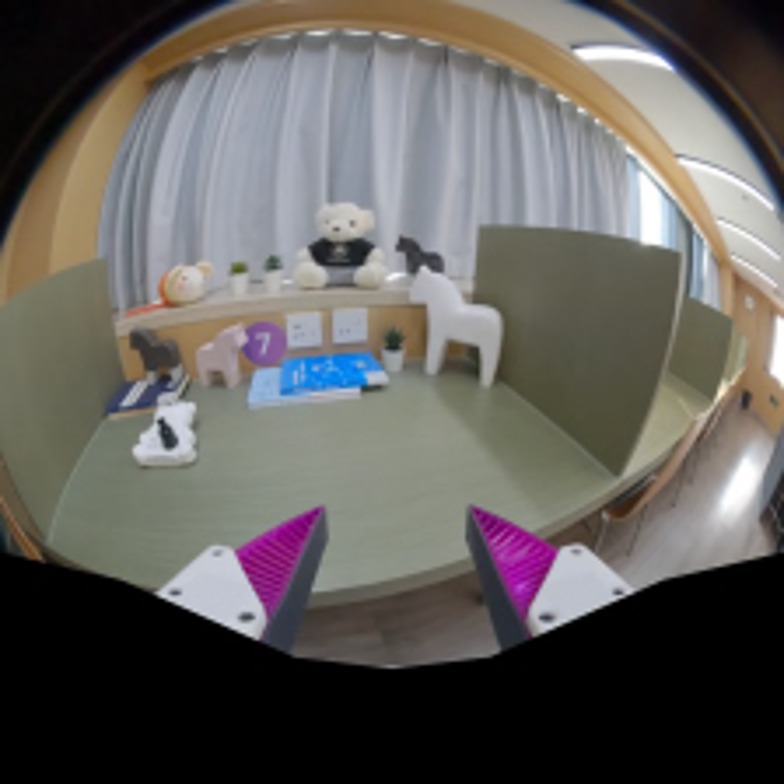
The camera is 32.0 centimeters above the table.
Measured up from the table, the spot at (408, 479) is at 0.0 centimeters.
